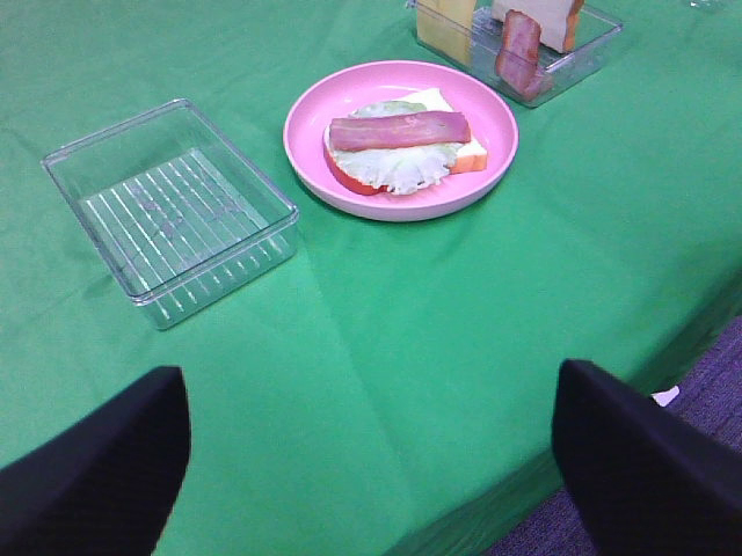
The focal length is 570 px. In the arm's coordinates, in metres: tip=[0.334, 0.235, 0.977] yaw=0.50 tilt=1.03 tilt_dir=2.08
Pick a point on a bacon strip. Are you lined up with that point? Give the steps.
Bacon strip: pixel (434, 126)
Going straight down, the gripper lands: below the picture
Offset right in the picture ~ 0.061 m
Offset up in the picture ~ 0.358 m
Picture right, in the arm's axes = (cos(yaw), sin(yaw)) = (cos(0.50), sin(0.50)) = (0.878, 0.479)
Picture up, in the arm's axes = (-sin(yaw), cos(yaw)) = (-0.479, 0.878)
Move = offset right * picture right + offset up * picture up = 0.061 * (0.878, 0.479) + 0.358 * (-0.479, 0.878) = (-0.118, 0.344) m
New position = tip + move = (0.334, 0.235) + (-0.118, 0.344) = (0.216, 0.579) m
Distance to move = sqrt((-0.118)**2 + 0.344**2) = 0.364 m
Lined up (within 0.02 m)? 0.364 >= 0.02, so no
